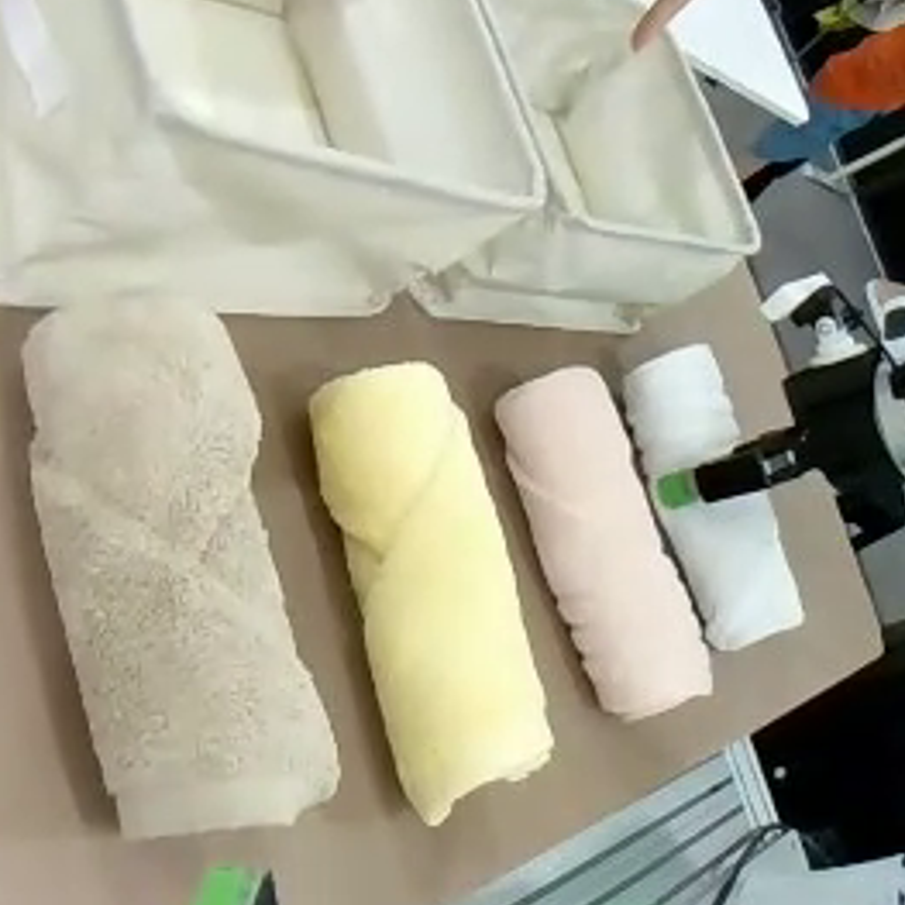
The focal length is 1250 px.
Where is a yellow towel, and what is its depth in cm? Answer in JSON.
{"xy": [397, 462], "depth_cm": 58.5}
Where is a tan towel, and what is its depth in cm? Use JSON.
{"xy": [208, 714], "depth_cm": 42.2}
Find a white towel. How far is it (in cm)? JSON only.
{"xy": [727, 541], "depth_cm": 87.0}
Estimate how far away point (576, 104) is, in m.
0.962
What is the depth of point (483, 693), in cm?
57.0
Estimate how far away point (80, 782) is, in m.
0.450
